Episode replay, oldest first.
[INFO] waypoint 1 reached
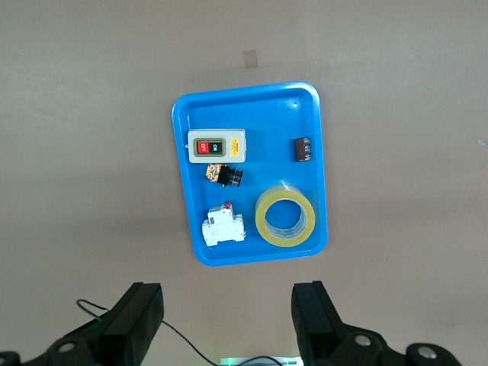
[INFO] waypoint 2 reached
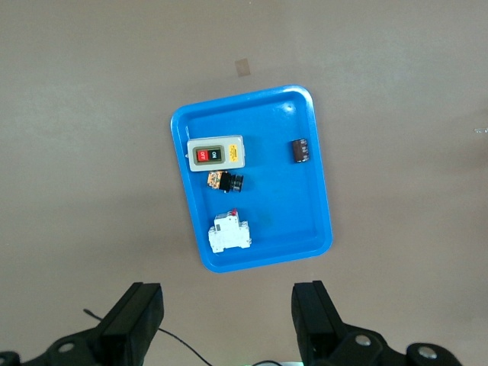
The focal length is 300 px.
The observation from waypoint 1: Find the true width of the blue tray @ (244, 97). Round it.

27 cm

